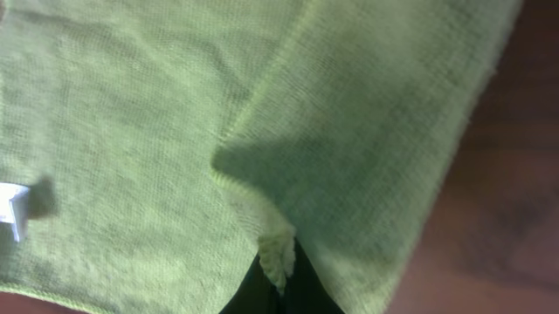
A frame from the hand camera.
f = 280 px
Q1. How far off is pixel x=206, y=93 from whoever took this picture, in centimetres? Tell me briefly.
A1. Measured from the camera, pixel x=206, y=93 is 13.0cm away.

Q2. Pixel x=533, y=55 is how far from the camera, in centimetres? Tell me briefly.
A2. Relative to the camera, pixel x=533, y=55 sits at a depth of 10.2cm.

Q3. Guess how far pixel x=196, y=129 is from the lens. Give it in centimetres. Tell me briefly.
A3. Along the camera's viewing axis, pixel x=196, y=129 is 13.3cm out.

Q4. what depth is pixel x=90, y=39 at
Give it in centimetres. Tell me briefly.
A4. The z-distance from the camera to pixel x=90, y=39 is 14.0cm.

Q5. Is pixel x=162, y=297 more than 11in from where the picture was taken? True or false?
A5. False.

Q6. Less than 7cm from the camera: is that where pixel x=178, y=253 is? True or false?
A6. False.

